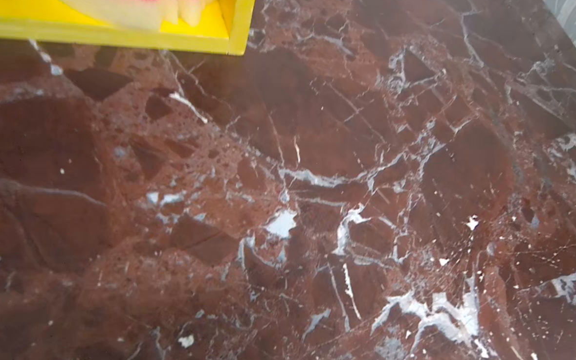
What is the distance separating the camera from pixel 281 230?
0.197m

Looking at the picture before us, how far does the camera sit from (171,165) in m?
0.199

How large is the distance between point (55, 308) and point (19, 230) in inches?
1.52

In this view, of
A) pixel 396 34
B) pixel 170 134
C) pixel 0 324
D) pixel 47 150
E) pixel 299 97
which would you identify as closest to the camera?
pixel 0 324

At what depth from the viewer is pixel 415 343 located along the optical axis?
18.2cm

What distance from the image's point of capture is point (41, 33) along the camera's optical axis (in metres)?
0.214

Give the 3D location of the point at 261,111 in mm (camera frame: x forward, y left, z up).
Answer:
(239, 16, 43)

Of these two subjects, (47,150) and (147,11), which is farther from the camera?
(147,11)

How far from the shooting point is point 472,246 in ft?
0.767

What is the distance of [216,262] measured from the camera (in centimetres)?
17.7

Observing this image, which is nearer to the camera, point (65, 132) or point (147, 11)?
point (65, 132)

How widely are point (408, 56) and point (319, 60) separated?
0.106 metres

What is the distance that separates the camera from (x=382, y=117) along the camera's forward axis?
0.903ft

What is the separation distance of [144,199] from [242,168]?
5.7 cm

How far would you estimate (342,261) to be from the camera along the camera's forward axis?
0.197 metres

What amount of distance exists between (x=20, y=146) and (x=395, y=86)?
0.266 m

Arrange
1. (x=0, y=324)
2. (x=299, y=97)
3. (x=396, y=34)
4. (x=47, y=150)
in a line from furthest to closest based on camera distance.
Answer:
(x=396, y=34), (x=299, y=97), (x=47, y=150), (x=0, y=324)

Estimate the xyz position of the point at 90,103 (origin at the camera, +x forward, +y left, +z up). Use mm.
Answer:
(205, 108, 38)

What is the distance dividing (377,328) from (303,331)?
0.150 ft

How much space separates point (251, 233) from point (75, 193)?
0.087 metres

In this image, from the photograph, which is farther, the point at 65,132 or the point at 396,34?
the point at 396,34

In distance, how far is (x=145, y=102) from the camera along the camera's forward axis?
0.216m

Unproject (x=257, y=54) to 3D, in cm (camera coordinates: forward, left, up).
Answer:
(26.6, 2.1, 8.7)
